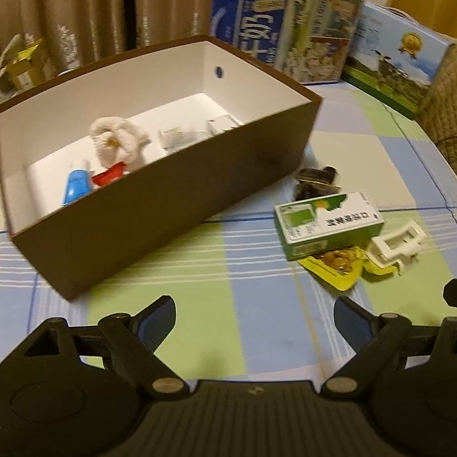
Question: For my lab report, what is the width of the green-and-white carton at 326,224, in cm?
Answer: 6.2 cm or so.

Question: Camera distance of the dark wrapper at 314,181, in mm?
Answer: It's about 344 mm away.

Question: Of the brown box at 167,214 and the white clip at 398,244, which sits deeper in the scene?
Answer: The white clip is deeper.

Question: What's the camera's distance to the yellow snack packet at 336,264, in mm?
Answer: Maybe 302 mm.

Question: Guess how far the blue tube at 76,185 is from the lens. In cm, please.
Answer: 31.0 cm, roughly.

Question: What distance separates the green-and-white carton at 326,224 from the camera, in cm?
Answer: Somewhere near 31.2 cm.

